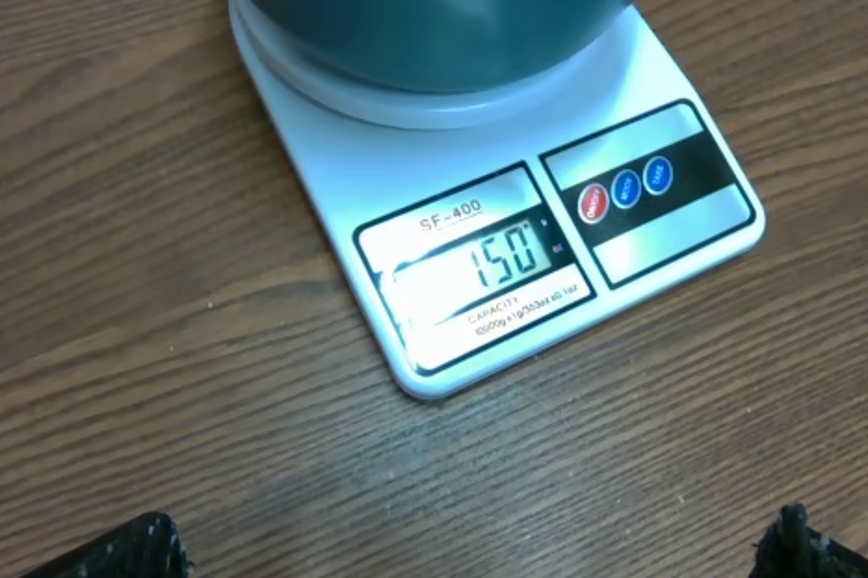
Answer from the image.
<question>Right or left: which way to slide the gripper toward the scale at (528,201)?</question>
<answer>right</answer>
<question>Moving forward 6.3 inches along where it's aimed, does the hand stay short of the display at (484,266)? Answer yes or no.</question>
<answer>No.</answer>
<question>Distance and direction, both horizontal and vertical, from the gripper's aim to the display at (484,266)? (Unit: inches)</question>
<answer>right 0.1, up 0.1</answer>
